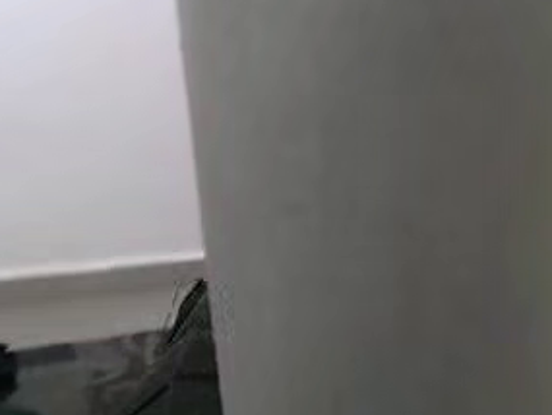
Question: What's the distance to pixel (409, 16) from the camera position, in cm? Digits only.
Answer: 4.5

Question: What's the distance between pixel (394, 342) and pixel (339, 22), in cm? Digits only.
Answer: 2.1

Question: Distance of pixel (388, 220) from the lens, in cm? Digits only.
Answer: 5.0

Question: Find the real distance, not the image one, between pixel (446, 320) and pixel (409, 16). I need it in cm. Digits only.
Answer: 2.0

